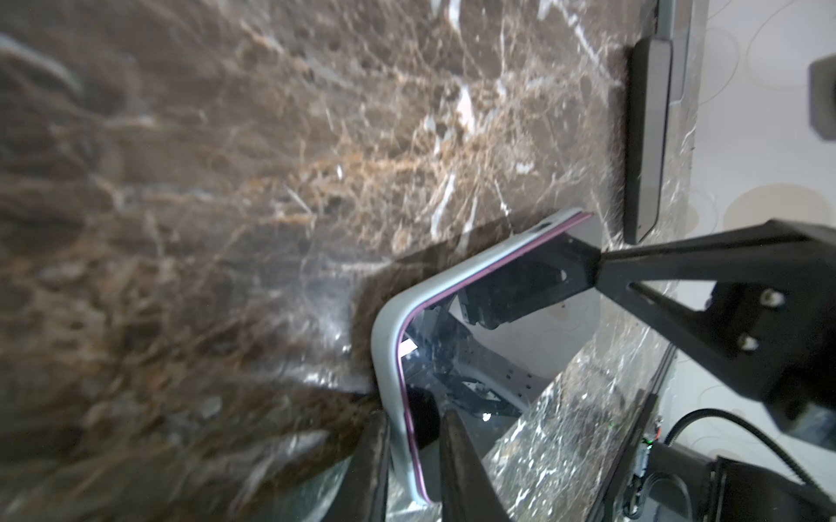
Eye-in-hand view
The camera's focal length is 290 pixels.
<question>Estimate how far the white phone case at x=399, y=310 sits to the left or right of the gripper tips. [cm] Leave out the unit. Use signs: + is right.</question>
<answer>-0.4</answer>
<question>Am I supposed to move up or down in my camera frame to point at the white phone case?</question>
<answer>up</answer>
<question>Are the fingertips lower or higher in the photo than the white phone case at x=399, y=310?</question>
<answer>lower</answer>
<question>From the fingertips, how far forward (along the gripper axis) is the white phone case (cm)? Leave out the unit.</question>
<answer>1.1</answer>
